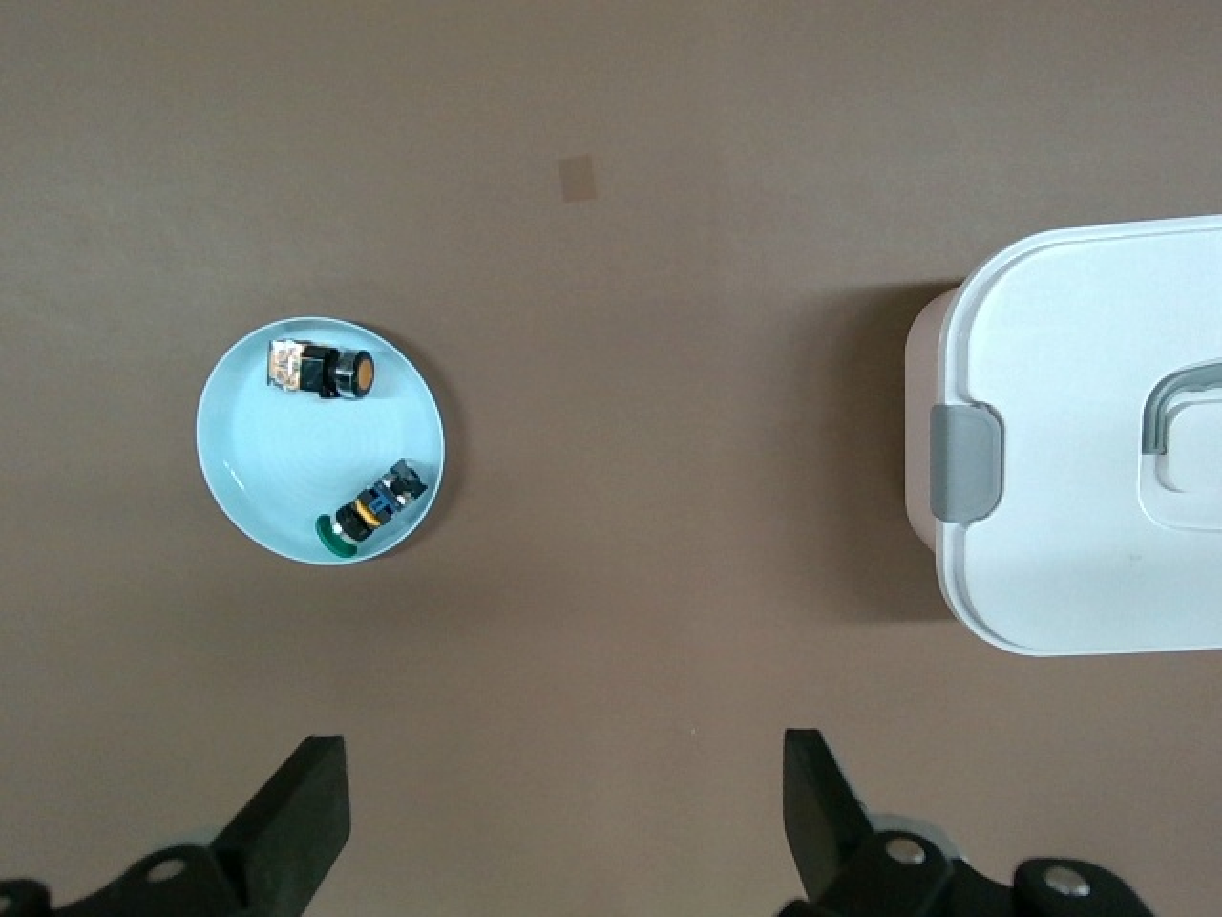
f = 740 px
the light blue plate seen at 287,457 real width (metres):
0.18
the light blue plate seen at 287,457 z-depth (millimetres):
563
